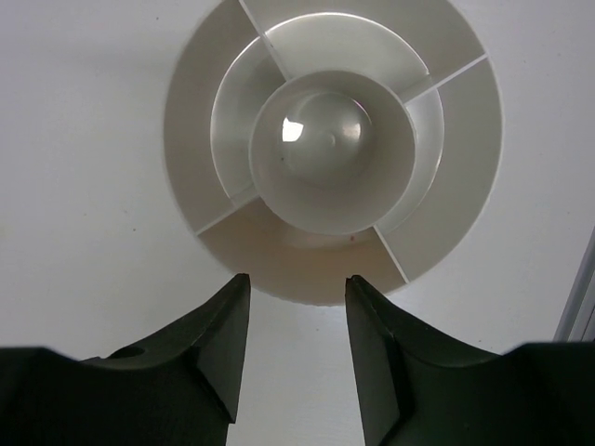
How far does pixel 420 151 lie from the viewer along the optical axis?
229 mm

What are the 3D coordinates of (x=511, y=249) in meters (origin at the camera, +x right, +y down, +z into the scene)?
(0.151, 0.016, 0.265)

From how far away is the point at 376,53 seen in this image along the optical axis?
0.719ft

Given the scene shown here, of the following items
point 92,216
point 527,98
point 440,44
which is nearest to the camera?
point 440,44

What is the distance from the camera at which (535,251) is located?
0.869 feet

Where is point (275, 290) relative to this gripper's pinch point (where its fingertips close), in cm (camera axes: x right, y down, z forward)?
(-1.1, 0.9, 3.0)

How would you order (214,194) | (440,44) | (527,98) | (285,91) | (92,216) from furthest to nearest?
(92,216) > (527,98) > (214,194) > (440,44) > (285,91)

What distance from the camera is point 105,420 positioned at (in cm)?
3.9

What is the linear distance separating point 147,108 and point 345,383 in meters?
0.26

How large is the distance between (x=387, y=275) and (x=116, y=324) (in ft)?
0.75

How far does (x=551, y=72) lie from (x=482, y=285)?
5.95 inches

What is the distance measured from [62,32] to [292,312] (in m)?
0.25

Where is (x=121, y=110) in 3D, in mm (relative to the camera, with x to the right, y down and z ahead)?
(-123, -79, 244)

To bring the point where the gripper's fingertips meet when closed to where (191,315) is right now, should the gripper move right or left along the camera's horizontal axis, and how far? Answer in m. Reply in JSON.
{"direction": "left", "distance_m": 0.028}

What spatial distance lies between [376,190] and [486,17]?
0.15 m

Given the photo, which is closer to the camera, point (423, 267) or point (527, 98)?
point (423, 267)

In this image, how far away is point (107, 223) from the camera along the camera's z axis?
0.879ft

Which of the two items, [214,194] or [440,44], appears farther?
[214,194]

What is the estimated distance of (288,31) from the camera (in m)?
0.22

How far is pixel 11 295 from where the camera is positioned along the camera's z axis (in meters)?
0.29

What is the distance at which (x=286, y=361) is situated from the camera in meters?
0.30

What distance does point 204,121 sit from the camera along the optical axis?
0.21 meters

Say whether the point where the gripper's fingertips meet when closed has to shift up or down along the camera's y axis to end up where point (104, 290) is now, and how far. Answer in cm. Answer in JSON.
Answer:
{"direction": "down", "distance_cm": 2.8}

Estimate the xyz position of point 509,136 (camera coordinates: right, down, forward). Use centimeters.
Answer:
(13.6, -6.1, 24.2)

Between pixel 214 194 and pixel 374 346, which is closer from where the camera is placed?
pixel 374 346

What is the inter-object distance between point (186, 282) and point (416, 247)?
18.0 cm

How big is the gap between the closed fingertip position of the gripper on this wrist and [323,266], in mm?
66
